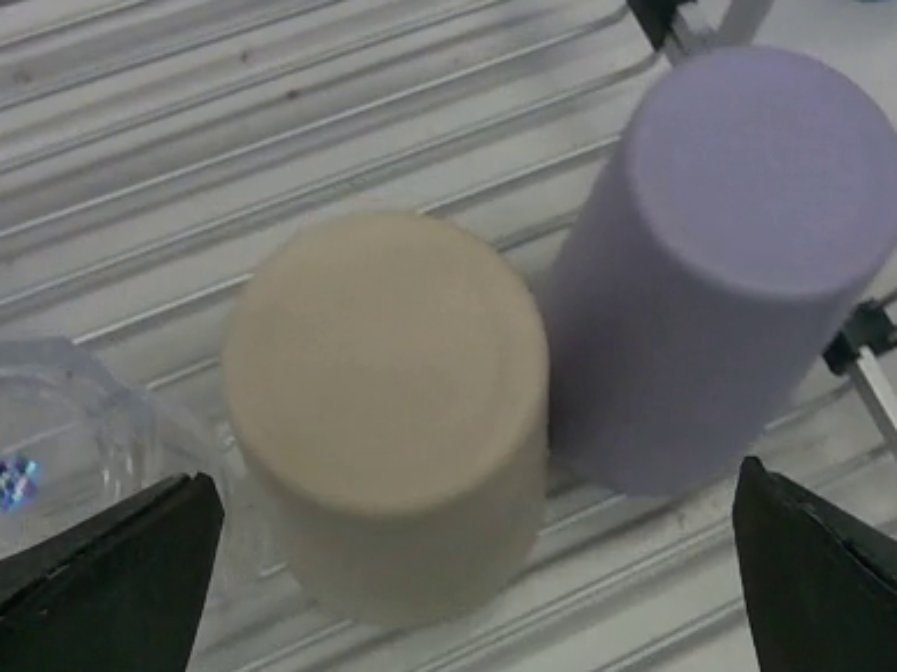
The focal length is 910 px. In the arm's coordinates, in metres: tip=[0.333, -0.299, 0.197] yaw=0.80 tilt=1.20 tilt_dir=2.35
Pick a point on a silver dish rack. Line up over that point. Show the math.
Silver dish rack: pixel (63, 119)
Where the gripper would land: (454, 616)
Gap right in the picture: about -0.163 m
Gap up in the picture: about 0.202 m
Picture right, in the arm's axes = (cos(yaw), sin(yaw)) = (cos(0.80), sin(0.80)) = (0.697, 0.717)
Picture up, in the arm's axes = (-sin(yaw), cos(yaw)) = (-0.717, 0.697)
Move = gap right * picture right + gap up * picture up = -0.163 * (0.697, 0.717) + 0.202 * (-0.717, 0.697) = (-0.258, 0.024) m
Target = tip + move = (0.333, -0.299) + (-0.258, 0.024) = (0.075, -0.275) m
Distance to move = sqrt((-0.258)^2 + 0.024^2) = 0.259 m
Lined up before moving (within 0.02 m)? 0.259 >= 0.02, so no
